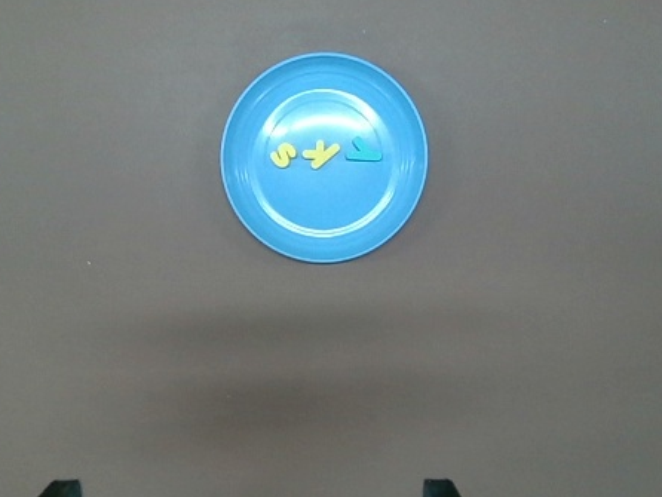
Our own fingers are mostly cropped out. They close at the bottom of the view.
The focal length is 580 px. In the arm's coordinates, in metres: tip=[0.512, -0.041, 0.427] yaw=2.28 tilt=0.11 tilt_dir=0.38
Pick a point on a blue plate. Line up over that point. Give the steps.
Blue plate: at (324, 241)
Going straight down, the gripper lands at: (295, 257)
Gap right in the picture ≈ 0.028 m
Gap up in the picture ≈ 0.014 m
Picture right, in the arm's axes = (cos(yaw), sin(yaw)) = (cos(2.28), sin(2.28)) = (-0.651, 0.759)
Picture up, in the arm's axes = (-sin(yaw), cos(yaw)) = (-0.759, -0.651)
Move = gap right * picture right + gap up * picture up = 0.028 * (-0.651, 0.759) + 0.014 * (-0.759, -0.651) = (-0.029, 0.012) m
Goal = tip + move = (0.512, -0.041) + (-0.029, 0.012) = (0.483, -0.029) m
Length of the move = sqrt((-0.029)^2 + 0.012^2) = 0.031 m
Lined up to begin with (within 0.02 m)? 0.031 >= 0.02, so no
